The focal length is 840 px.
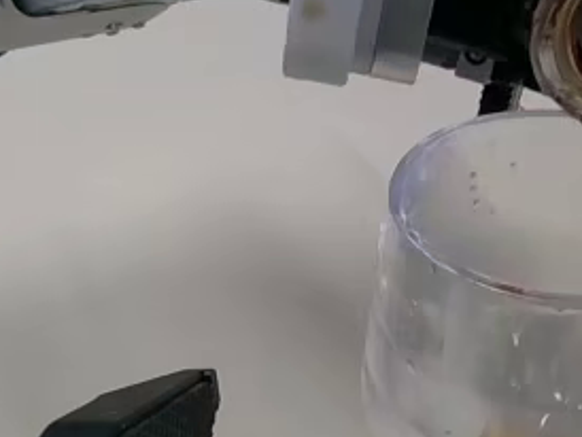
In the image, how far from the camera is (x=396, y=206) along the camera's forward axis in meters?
0.152

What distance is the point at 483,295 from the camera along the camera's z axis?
13.3 centimetres

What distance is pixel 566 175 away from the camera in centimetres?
16.5

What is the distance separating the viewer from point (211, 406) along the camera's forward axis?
102 mm

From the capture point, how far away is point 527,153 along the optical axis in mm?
165

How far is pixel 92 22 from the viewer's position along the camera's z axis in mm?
271

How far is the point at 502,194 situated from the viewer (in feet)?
0.549

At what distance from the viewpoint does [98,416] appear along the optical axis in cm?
8.1

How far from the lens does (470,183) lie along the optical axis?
0.166 meters
